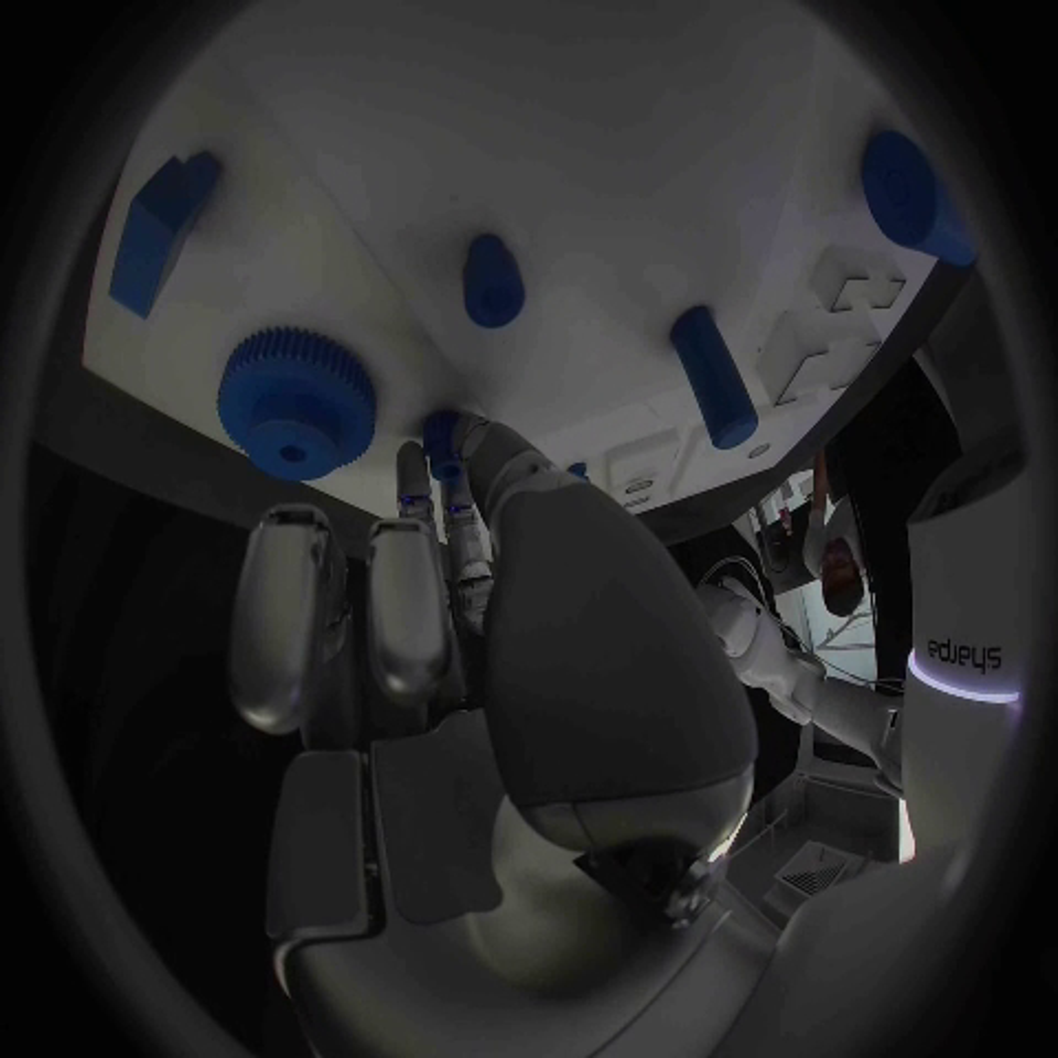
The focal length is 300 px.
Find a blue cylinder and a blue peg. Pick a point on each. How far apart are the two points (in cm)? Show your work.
Blue cylinder: at (710, 375), depth ≈ 7.7 cm
Blue peg: at (494, 278), depth ≈ 5.0 cm
Offset in the image plane ≈ 6.5 cm
Depth offset = 7.7 − 5.0 = 2.7 cm
Distance = √(offset in the image plane² + depth offset²) = √(6.5² + 2.7²) = 7.0 cm
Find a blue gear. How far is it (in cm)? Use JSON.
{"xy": [294, 402], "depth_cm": 7.4}
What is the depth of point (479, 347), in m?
0.084
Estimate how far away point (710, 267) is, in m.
0.066
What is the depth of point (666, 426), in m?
0.170
